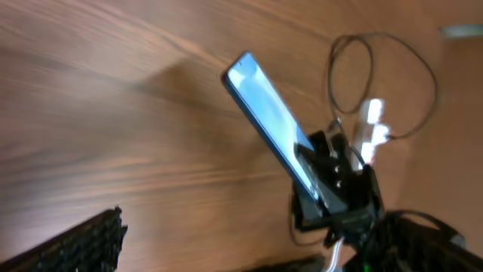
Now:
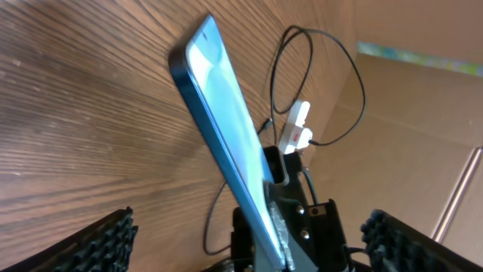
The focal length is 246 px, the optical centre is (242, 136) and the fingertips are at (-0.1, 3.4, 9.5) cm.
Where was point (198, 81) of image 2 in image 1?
[235, 87]
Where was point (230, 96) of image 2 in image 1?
[263, 93]
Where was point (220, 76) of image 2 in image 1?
[255, 83]
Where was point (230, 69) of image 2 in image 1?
[264, 78]
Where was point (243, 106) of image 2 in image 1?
[276, 99]
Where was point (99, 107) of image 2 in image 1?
[200, 121]
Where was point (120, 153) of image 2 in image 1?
[215, 150]
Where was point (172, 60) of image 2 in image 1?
[223, 80]
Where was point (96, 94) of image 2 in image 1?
[198, 113]
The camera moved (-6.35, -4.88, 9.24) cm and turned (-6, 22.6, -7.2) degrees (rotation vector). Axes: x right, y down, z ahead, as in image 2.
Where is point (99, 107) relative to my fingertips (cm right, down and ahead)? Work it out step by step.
Same point in image 1: (200, 121)
Lens distortion: small
Without the rotation = (200, 121) rotated by (6, -22.6, 7.2) degrees = (90, 77)
Parallax in y = 77 - 107 = -30 px
Pixels from centre = 77 - 136 = -59 px
Depth = (focal length * move down - pixels from centre * move ahead) / parallax = (246 * (-4.88) - (-59) * 9.24) / (-30) = (-1200.48 - (-545.16)) / (-30) = -655.32 / (-30) = 21.8 cm
Right of the camera = (x - centre x) * depth / focal length = (99 - 242) * 21.8 / 246 = -12.7 cm
Down from the camera = (y - centre y) * depth / focal length = (107 - 136) * 21.8 / 246 = -2.6 cm
From the fingertips = (right, down, depth) - fingertips = (-12.7, -2.6, 21.8) - (-0.1, 3.4, 9.5) = (-12.6, -6.0, 12.3) cm
Is that point where the fingertips would close? no
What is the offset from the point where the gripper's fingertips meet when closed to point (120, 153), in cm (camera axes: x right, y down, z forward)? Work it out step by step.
Same point in image 1: (215, 150)
Lens distortion: small
Without the rotation = (215, 150) rotated by (6, -22.6, 7.2) degrees = (106, 113)
Parallax in y = 113 - 153 = -40 px
Pixels from centre = 113 - 136 = -23 px
Depth = (focal length * move down - pixels from centre * move ahead) / parallax = (246 * (-4.88) - (-23) * 9.24) / (-40) = (-1200.48 - (-212.52)) / (-40) = -987.96 / (-40) = 24.7 cm
Right of the camera = (x - centre x) * depth / focal length = (120 - 242) * 24.7 / 246 = -12.2 cm
Down from the camera = (y - centre y) * depth / focal length = (153 - 136) * 24.7 / 246 = 1.7 cm
From the fingertips = (right, down, depth) - fingertips = (-12.2, 1.7, 24.7) - (-0.1, 3.4, 9.5) = (-12.1, -1.7, 15.2) cm
Is that point where the fingertips would close? no
